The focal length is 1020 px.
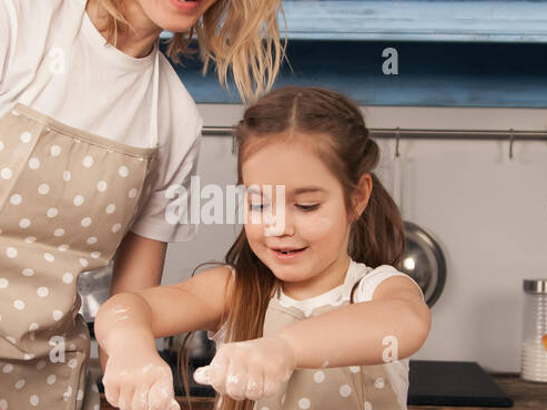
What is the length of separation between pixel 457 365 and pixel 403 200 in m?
0.44

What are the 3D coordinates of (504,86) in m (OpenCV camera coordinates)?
(0.58, -0.29, 2.61)

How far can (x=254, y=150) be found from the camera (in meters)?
1.33

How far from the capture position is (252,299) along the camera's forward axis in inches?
55.3

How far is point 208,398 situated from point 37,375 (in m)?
0.64

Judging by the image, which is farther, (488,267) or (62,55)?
(488,267)

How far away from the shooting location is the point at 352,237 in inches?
59.2

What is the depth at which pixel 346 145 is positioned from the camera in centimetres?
134

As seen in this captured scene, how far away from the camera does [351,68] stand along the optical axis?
8.51ft

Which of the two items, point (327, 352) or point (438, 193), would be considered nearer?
point (327, 352)

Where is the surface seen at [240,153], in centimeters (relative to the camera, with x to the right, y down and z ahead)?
(-5, -7, 140)

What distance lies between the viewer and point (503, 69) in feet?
8.54

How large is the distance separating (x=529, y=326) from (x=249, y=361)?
1.72m

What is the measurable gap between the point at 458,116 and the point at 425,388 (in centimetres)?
81

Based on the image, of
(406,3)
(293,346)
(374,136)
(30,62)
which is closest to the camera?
(293,346)

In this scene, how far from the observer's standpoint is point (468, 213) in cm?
263

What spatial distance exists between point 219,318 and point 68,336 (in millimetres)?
229

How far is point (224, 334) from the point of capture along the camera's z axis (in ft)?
4.67

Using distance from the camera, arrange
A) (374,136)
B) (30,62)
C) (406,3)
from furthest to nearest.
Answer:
(374,136)
(406,3)
(30,62)

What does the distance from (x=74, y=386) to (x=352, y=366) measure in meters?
0.49

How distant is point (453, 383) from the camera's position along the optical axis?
218 centimetres

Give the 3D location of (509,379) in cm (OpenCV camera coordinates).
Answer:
(57, 43, 249)

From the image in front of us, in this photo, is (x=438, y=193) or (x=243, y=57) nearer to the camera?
(x=243, y=57)
